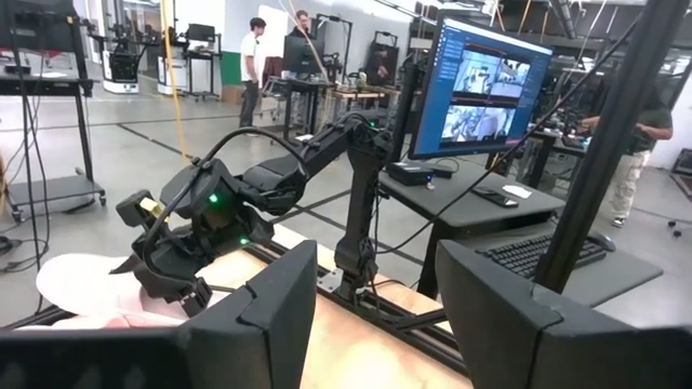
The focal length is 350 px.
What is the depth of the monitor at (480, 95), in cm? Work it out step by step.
Actual span ≈ 39.2 cm
Edges: (467, 153), (496, 31)
Span in pixels = sqrt((496 - 467)^2 + (153 - 31)^2) = 125 px
Distance = focal length * actual span / span in pixels = 350 * 39.2 / 125 = 109.8 cm
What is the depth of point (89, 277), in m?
0.458
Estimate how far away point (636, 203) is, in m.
4.261
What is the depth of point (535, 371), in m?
0.060
